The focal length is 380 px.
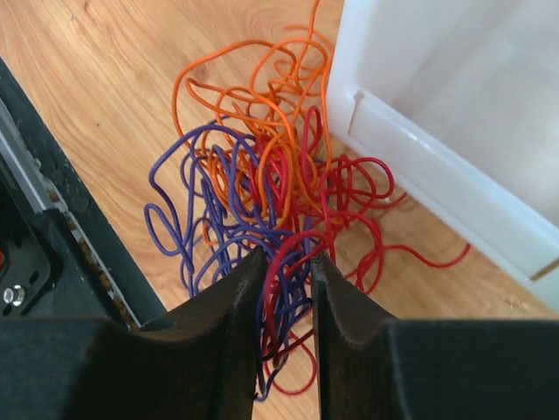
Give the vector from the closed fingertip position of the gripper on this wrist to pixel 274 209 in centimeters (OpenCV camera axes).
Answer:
(-0.6, -1.9, 0.3)

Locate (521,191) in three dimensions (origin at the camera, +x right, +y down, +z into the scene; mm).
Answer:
(106, -8, 157)

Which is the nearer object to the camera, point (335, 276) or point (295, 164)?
point (335, 276)

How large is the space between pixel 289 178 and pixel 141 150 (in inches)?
5.59

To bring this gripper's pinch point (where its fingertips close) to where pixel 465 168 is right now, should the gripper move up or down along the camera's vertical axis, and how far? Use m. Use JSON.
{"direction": "up", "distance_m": 0.033}

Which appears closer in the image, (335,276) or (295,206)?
(335,276)

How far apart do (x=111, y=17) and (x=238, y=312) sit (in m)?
0.281

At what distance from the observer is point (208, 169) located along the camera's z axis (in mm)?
184

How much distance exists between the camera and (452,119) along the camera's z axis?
0.563 feet

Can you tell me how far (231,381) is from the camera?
0.076 m

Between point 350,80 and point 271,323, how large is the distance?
0.095m

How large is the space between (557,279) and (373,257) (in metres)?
0.078

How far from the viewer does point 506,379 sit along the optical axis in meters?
0.030

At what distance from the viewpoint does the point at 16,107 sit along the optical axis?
33.8 cm

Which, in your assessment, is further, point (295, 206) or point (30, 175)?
point (30, 175)

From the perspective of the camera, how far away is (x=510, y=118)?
16.1 cm

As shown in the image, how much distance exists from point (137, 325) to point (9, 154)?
18.6 centimetres

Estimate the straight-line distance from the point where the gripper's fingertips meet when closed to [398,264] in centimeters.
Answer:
6.1

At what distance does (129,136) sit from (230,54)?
8.9 cm

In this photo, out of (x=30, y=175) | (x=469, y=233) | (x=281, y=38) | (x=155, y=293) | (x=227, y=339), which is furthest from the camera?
(x=30, y=175)

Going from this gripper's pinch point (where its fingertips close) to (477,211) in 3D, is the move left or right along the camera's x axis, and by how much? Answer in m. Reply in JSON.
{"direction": "right", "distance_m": 0.067}

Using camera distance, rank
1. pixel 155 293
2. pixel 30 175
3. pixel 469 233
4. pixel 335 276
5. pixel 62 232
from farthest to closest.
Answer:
pixel 30 175
pixel 62 232
pixel 155 293
pixel 469 233
pixel 335 276

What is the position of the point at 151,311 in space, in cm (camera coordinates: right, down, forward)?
(-8.2, 6.5, 24.8)

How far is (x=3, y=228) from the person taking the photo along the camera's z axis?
11.52 inches

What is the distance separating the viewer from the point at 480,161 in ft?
0.542

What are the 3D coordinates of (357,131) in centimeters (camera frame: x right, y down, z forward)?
(3.3, -3.3, 15.4)

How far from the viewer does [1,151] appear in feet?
1.052
